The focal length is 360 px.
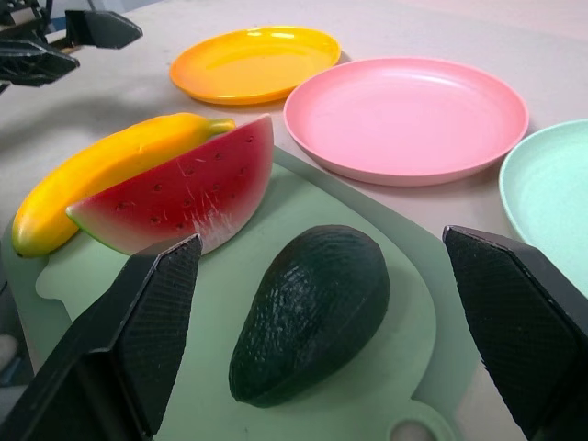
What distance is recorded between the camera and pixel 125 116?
1.251 feet

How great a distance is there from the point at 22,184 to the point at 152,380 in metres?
0.328

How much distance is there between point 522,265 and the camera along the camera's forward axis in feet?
0.232

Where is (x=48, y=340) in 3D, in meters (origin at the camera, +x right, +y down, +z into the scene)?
(-0.133, 0.067, 0.198)

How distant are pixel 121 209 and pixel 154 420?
141 mm

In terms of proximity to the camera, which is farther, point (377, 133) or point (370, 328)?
point (377, 133)

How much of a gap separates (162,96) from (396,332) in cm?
35.9

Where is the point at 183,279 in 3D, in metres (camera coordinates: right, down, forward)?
(-0.025, 0.014, 0.087)

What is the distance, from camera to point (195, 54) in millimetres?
469

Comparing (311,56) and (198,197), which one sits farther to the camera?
(311,56)

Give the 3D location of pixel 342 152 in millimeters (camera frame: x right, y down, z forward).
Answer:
(42, -55, 292)

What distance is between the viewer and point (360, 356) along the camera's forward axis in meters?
0.170

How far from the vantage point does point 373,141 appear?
30.1cm

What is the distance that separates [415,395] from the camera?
0.508ft

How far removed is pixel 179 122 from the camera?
0.287 meters

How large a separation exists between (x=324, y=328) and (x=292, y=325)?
0.013 meters

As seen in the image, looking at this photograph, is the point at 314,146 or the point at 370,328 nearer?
the point at 370,328

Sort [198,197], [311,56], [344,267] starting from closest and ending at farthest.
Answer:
[344,267]
[198,197]
[311,56]

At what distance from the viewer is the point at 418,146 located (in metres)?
0.288

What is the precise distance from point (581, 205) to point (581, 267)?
0.051 metres

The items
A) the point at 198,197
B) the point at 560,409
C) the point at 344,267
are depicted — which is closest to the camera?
the point at 560,409

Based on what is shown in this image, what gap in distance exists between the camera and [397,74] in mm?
375

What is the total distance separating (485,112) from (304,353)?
10.60 inches
